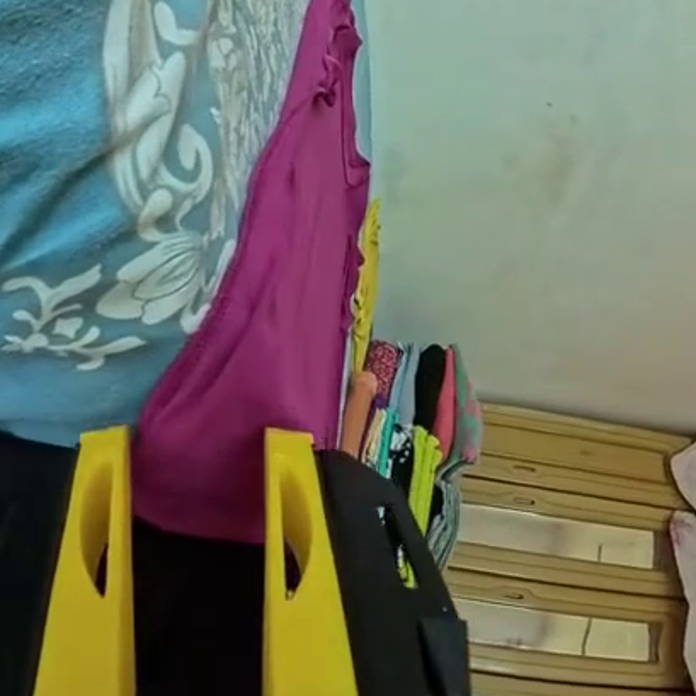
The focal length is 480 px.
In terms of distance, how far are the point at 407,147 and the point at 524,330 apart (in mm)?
992

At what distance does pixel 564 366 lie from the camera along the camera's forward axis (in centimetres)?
222.7

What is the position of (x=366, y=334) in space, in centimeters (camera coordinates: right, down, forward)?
(5.8, -4.1, 147.7)

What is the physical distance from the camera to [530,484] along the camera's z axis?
2.289 metres

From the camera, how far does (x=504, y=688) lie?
5.956 feet

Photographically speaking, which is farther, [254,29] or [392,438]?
[392,438]

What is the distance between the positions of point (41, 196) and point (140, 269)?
0.163 feet

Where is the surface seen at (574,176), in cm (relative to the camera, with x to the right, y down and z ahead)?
(72.1, -54.0, 143.1)

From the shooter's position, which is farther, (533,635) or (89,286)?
(533,635)

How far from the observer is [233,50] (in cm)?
22.2

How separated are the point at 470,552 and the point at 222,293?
2.276 m

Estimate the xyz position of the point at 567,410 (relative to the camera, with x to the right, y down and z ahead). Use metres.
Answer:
(1.201, 0.286, 2.532)

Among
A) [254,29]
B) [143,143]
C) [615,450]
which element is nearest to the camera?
[143,143]

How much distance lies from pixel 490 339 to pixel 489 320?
5.05 inches

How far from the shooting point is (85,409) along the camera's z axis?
21.1cm

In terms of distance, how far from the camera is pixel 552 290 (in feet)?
6.060

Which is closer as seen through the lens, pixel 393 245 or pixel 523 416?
pixel 393 245

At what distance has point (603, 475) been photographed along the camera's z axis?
2.321 m

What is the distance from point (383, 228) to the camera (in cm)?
169.1

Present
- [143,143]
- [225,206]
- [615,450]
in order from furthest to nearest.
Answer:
[615,450]
[225,206]
[143,143]

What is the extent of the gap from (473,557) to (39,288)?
2334 millimetres

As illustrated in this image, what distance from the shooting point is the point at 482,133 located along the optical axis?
136.4cm
